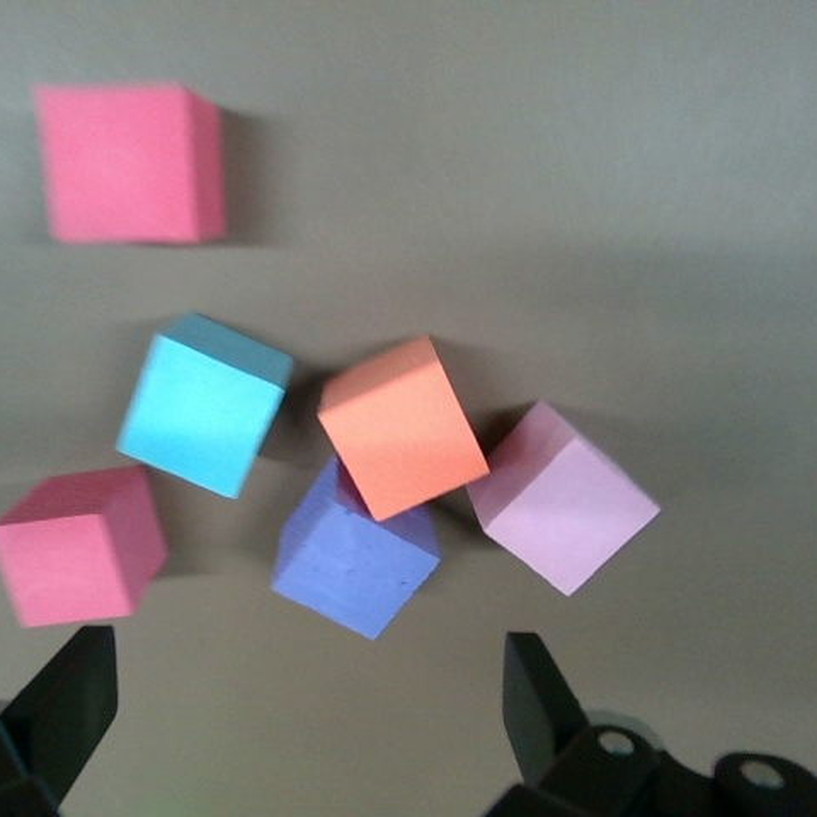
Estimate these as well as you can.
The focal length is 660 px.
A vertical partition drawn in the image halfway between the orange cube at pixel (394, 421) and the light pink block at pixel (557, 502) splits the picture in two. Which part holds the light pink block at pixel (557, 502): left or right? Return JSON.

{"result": "right"}

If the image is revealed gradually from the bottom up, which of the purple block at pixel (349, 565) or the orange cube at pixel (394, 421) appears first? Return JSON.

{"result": "the purple block"}

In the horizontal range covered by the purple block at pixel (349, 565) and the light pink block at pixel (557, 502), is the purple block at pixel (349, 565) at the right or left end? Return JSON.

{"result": "left"}

